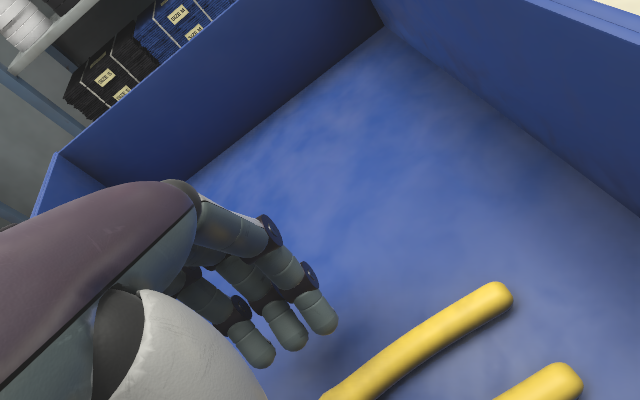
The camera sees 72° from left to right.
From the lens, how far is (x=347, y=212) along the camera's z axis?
282 millimetres

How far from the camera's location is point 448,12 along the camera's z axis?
0.745ft

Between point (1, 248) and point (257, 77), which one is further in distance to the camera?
point (257, 77)

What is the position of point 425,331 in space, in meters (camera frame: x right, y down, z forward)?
(0.046, 0.058, 0.192)

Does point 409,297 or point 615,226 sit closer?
point 615,226

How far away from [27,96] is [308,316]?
1456 millimetres

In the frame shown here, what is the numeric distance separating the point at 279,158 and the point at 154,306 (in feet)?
0.941

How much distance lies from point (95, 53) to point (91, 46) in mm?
187

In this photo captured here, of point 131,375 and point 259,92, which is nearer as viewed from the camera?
point 131,375

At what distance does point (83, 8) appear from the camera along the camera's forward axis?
4.038 feet

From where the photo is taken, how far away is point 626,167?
165 mm

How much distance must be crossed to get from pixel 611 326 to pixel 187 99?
0.341m

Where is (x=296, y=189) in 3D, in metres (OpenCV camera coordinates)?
(-0.017, -0.008, 0.325)

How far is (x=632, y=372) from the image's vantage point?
15.5 centimetres

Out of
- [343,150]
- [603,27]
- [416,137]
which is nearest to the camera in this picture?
[603,27]

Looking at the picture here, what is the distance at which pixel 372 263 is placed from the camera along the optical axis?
247 mm

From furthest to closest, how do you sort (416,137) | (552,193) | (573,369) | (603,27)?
(416,137)
(552,193)
(573,369)
(603,27)

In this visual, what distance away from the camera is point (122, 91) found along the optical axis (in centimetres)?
143.8

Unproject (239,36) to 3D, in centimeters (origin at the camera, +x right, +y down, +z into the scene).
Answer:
(-6.7, -13.5, 36.4)

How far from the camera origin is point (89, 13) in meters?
1.623

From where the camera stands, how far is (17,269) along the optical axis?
6.8 centimetres

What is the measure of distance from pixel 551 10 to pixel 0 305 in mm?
164

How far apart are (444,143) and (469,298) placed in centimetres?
11.1
